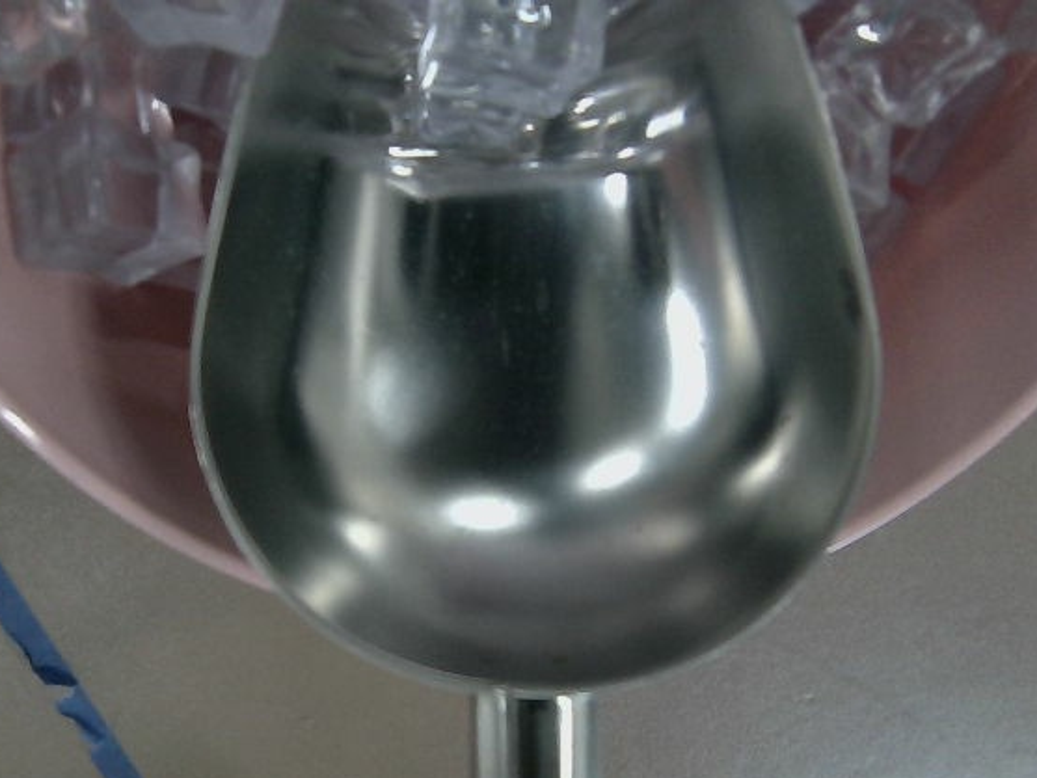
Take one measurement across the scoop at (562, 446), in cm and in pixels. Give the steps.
Real size ≈ 10.5 cm
Opposite edges: (200, 450), (868, 444)
Size in pixels = √((868 − 200)² + (450 − 444)²) = 668 px
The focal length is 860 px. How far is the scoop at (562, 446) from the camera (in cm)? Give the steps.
Depth = focal length × real size / size in pixels = 860 × 10.5 / 668 = 13.5 cm
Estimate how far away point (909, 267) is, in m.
0.163
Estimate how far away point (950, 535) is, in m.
0.253
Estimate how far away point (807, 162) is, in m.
0.148
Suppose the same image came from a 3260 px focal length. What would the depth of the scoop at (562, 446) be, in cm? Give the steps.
Depth = focal length × real size / size in pixels = 3260 × 10.5 / 668 = 51.2 cm
